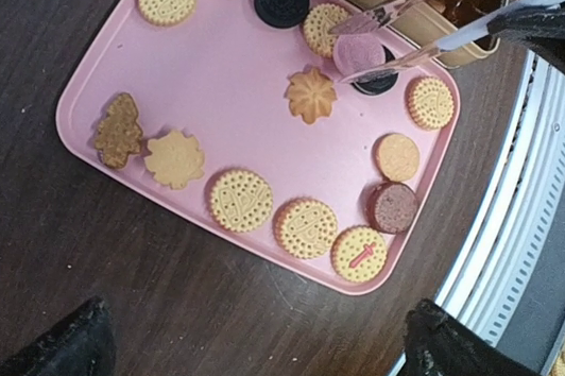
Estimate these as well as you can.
How much should the hand move up or down, in its own frame, to line up with the pink tray near <208, 75>? Use a full sentence. Seen from the wrist camera, the pink tray near <208, 75> sits off the gripper axis vertically, at 0.7 inches up.
For alignment with the pink tray near <208, 75>, what lateral step should the arm take? Use a full sentence. Compared with the fingertips, the pink tray near <208, 75> sits off to the side by 1.6 inches left.
Along the line the hand is pointing, how far ahead of the fingertips does the pink tray near <208, 75> lie? Use a full sentence. Counting only the direction the gripper points, the pink tray near <208, 75> is ahead of the jaw tips by 8.3 inches.
